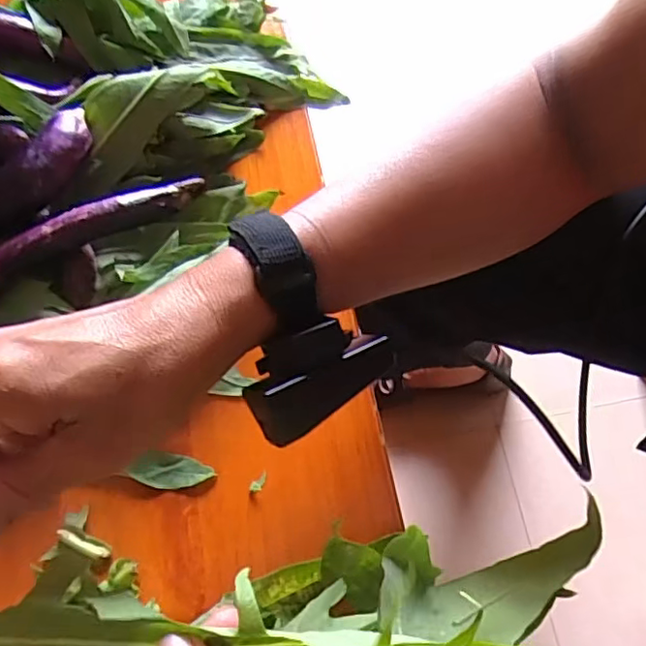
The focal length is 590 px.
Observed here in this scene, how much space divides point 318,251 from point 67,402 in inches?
4.75

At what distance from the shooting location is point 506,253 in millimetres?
322

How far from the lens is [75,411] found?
0.740 feet

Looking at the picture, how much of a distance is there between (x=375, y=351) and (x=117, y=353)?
11.4cm

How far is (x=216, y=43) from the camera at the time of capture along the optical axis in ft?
1.471

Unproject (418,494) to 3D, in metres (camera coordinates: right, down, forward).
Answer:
(0.127, 0.224, 0.756)

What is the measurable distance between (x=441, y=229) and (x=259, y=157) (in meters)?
0.192

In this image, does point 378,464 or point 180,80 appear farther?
point 180,80

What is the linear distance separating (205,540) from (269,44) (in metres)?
0.358

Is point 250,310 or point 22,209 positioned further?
point 22,209

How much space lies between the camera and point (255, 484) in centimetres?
34.3

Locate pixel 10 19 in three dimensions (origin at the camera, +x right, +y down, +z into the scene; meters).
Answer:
(-0.199, -0.194, 0.410)

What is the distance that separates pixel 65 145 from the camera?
0.371 meters

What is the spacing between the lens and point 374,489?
34.1cm

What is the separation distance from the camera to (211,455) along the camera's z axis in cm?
35.1

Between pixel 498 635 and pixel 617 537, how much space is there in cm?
53.4

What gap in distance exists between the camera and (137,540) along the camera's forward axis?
339mm

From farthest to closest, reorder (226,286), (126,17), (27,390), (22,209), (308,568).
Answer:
1. (126,17)
2. (22,209)
3. (308,568)
4. (226,286)
5. (27,390)

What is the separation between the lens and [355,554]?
0.306 meters

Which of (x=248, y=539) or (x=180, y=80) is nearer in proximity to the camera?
(x=248, y=539)

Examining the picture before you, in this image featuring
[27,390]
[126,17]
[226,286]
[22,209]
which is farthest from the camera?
[126,17]

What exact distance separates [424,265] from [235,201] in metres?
0.160

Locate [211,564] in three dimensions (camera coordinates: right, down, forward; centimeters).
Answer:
(-6.1, 13.5, 33.0)
